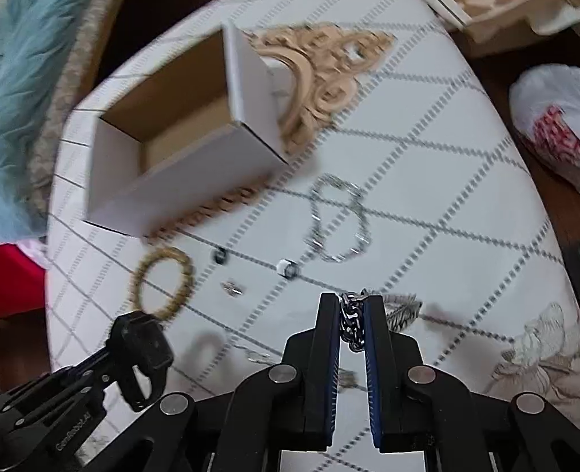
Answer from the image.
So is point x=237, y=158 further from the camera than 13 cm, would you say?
Yep.
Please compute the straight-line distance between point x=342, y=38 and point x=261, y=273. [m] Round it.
Just about 0.22 m.
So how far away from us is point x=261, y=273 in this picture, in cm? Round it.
About 26 cm.
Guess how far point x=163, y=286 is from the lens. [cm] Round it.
Estimated at 31 cm.
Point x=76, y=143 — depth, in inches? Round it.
Point x=76, y=143 sits about 19 in away.
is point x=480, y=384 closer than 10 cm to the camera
Nope.
